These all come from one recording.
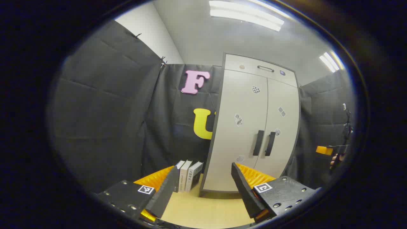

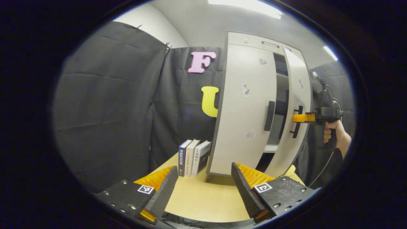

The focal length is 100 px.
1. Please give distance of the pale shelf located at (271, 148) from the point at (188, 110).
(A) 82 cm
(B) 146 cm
(A)
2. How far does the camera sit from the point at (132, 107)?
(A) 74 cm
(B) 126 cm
(A)
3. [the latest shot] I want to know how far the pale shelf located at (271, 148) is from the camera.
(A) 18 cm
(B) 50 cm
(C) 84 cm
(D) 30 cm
(B)
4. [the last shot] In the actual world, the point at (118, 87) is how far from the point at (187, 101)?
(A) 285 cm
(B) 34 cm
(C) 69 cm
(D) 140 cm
(C)
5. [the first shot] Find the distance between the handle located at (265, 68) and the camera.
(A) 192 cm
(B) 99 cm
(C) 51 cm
(C)
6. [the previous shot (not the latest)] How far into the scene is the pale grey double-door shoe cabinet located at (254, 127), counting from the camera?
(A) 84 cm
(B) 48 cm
(B)
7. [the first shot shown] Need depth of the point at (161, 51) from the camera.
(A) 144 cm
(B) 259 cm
(A)
